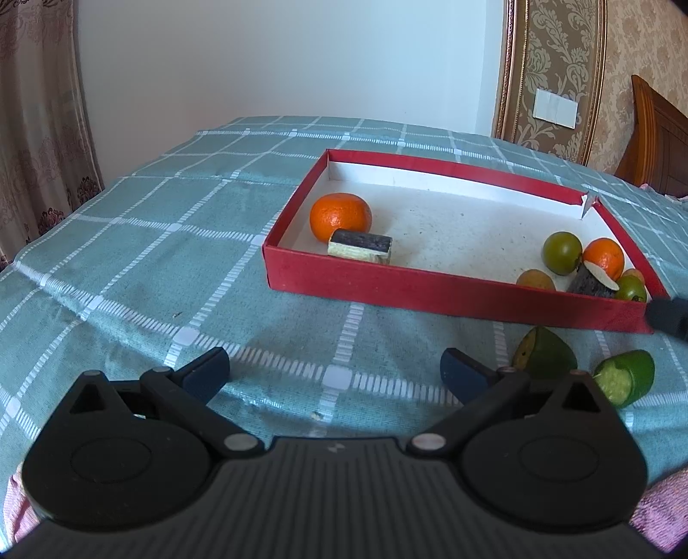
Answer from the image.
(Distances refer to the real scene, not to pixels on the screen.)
**What distance is there between the spot at (345,429) and the spot at (332,278)? Round it. Tell me briefly.**
Around 3 inches, point to point.

**What's the range from the camera to the spot at (218,170)? Round it. Tell me briefly.**
15 inches or so.

**camera to the spot at (373,78) distance pls
Round it. Tell me briefly.**
Roughly 29 inches from the viewpoint.

**the depth at the spot at (503,76)? Round it. Answer in a sentence.**
I'd estimate 25 inches.

**Checking: how far is the spot at (270,157) from my camera right now? Round it. Tell me briefly.**
Looks like 16 inches.

**From the camera, how far is the spot at (332,278)? Round it. Tell me briefly.**
Around 7 inches.

**camera to the spot at (345,429) distance pls
Round it. Tell me briefly.**
5 inches or so.

